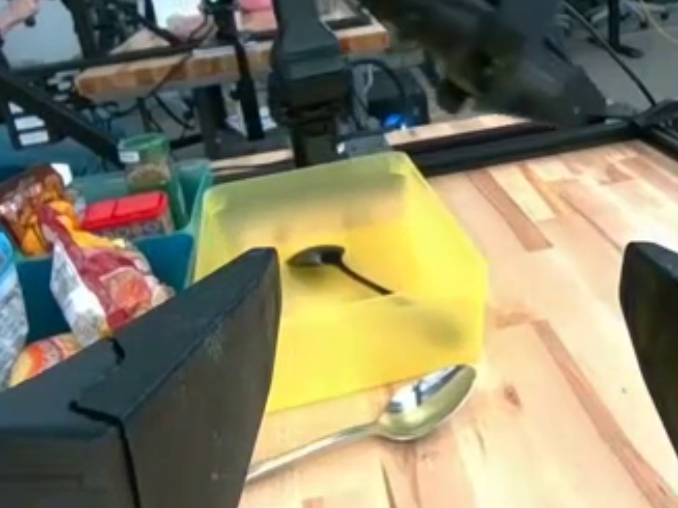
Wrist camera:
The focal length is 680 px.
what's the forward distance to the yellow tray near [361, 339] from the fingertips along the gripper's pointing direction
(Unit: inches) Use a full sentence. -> The gripper's remaining advance to be level with the yellow tray near [361, 339] is 10.0 in.
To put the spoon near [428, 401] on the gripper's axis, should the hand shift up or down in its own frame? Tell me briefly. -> You'd move down.
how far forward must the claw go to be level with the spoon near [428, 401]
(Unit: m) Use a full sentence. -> The gripper's remaining advance to be level with the spoon near [428, 401] is 0.218 m.
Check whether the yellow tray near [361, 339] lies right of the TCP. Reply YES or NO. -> NO
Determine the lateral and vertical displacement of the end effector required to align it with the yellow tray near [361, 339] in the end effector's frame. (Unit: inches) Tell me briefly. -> It's 1.4 in left and 7.3 in down.
